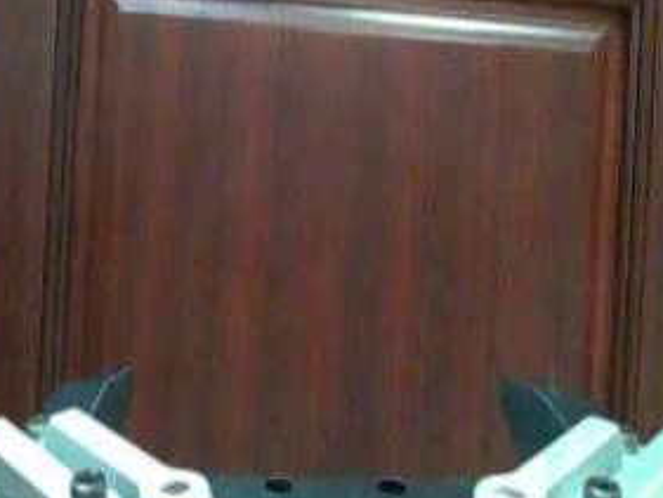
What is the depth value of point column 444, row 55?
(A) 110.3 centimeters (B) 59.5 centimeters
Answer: B
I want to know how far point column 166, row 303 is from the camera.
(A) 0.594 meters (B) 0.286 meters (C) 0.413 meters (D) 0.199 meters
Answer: A
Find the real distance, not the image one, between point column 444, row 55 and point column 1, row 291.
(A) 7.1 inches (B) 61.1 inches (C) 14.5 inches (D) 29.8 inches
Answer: C
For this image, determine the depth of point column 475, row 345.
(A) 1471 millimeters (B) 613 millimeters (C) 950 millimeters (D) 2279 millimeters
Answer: B
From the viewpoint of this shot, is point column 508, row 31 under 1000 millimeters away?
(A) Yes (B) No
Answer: A
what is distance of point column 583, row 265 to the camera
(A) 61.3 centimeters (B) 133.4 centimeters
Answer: A
